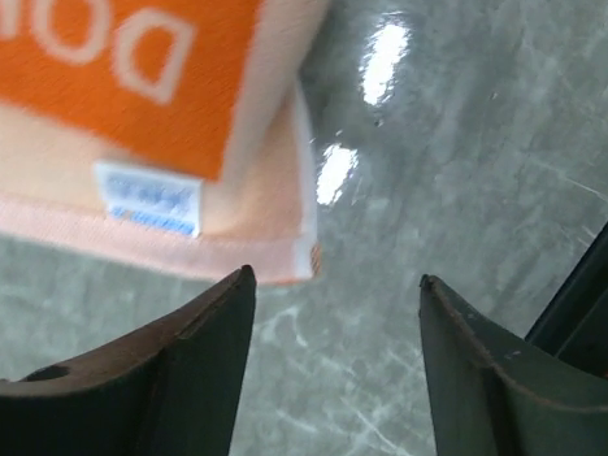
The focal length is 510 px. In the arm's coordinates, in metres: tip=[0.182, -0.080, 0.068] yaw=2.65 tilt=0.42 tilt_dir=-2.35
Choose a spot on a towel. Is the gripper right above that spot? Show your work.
Towel: pixel (126, 38)
Going straight down, the gripper lands at: (324, 196)
Error right in the picture ≈ -0.063 m
Error up in the picture ≈ 0.062 m
Picture right, in the arm's axes = (cos(yaw), sin(yaw)) = (cos(2.65), sin(2.65)) = (-0.882, 0.472)
Picture up, in the arm's axes = (-sin(yaw), cos(yaw)) = (-0.472, -0.882)
Move = error right * picture right + error up * picture up = -0.063 * (-0.882, 0.472) + 0.062 * (-0.472, -0.882) = (0.026, -0.084) m
New position = tip + move = (0.182, -0.080) + (0.026, -0.084) = (0.208, -0.164) m
Distance to move = sqrt(0.026^2 + (-0.084)^2) = 0.088 m
Lined up (within 0.02 m)? 0.088 >= 0.02, so no
